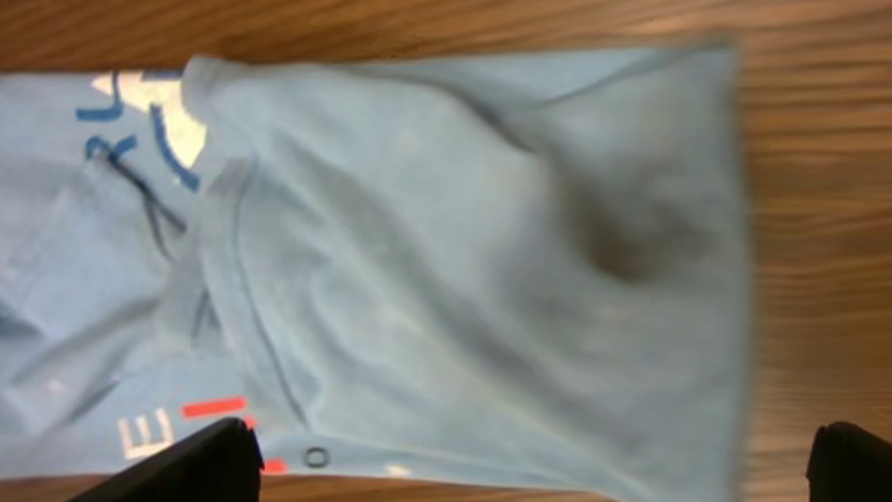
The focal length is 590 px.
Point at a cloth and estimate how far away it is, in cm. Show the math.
Position in the image: (403, 258)
Endpoints: (354, 66), (354, 473)
Apparent size = 473 − 66 = 407 px
True size ≈ 19.0 cm
Distance from the camera = focal length × true size / apparent size = 590 × 19.0 / 407 = 27.5 cm
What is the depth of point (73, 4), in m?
0.266
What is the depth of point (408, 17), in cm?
23.0
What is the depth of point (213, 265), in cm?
27.6
